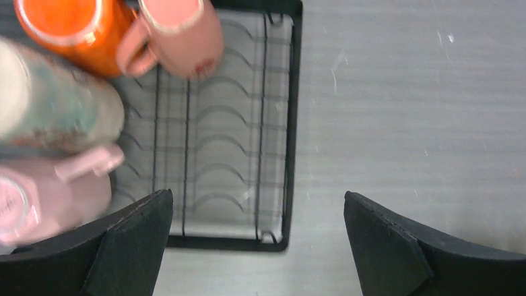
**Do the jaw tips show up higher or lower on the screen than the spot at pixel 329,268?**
Higher.

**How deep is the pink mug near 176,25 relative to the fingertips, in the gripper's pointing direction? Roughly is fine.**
Approx. 0.16 metres.

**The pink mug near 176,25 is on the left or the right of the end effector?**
Left.

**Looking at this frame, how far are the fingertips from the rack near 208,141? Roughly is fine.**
Approx. 0.23 metres.

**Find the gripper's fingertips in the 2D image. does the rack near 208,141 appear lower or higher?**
Higher.

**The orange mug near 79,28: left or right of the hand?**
Left.

